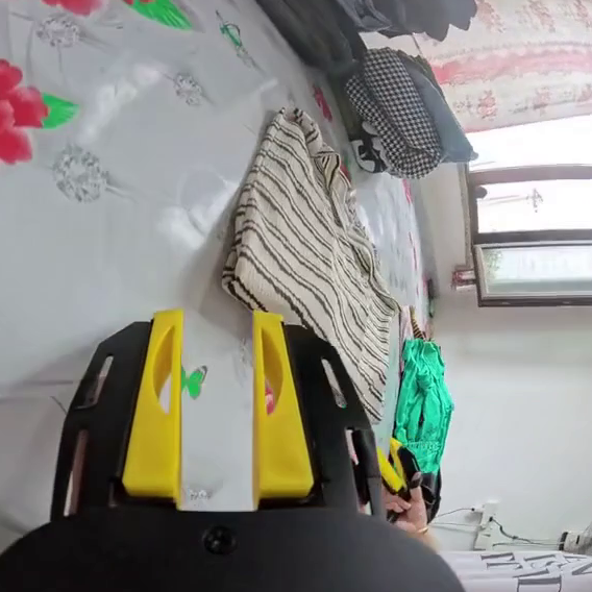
Operator: What's the straight distance from pixel (113, 292) over to pixel (174, 523) (centimeters)? Number only.
Robot: 14.2
Operator: Estimate how far from the lens pixel (152, 101) is. I need it in centimeters. Number only.
Robot: 18.4
Operator: Which of these is closer to the viewer: pixel (113, 292) or pixel (397, 429)?
Robot: pixel (113, 292)
Operator: Measure how far pixel (0, 488) and pixel (152, 101) are from each other. I need it in centimeters. Number only.
Robot: 27.5
Operator: Checking: how far is pixel (120, 266) from my camera right now (centimeters)? Number only.
Robot: 15.3
Operator: I want to know how far pixel (397, 429) is from pixel (120, 266). I need it in centimeters. Number only.
Robot: 110.6
